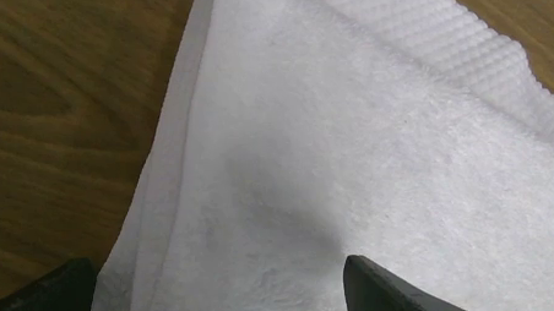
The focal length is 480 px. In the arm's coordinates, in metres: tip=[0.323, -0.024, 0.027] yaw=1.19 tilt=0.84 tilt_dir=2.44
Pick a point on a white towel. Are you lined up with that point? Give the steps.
White towel: pixel (329, 132)
Going straight down, the gripper lands at: (213, 266)
Offset right in the picture ≈ 0.034 m
Offset up in the picture ≈ 0.042 m
Picture right, in the arm's axes = (cos(yaw), sin(yaw)) = (cos(1.19), sin(1.19)) = (0.372, 0.928)
Picture up, in the arm's axes = (-sin(yaw), cos(yaw)) = (-0.928, 0.372)
Move = offset right × picture right + offset up × picture up = 0.034 × (0.372, 0.928) + 0.042 × (-0.928, 0.372) = (-0.026, 0.047) m
Goal = tip + move = (0.323, -0.024) + (-0.026, 0.047) = (0.297, 0.023) m
Length of the move = √((-0.026)² + 0.047²) = 0.054 m
Lined up (within 0.02 m)? 0.054 ≥ 0.02, so no
